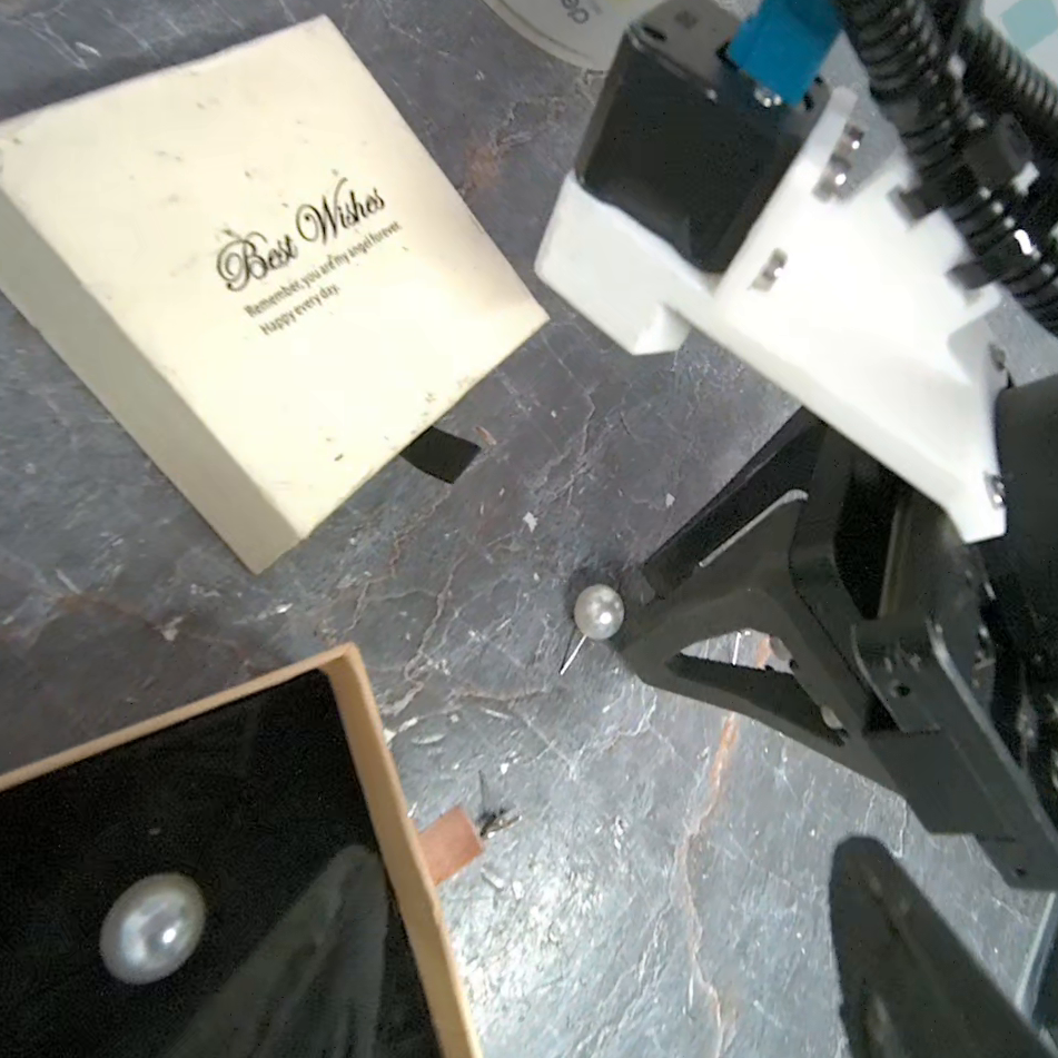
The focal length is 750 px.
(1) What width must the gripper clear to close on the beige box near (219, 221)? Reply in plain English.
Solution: For the beige box near (219, 221), the width is 0.083m.
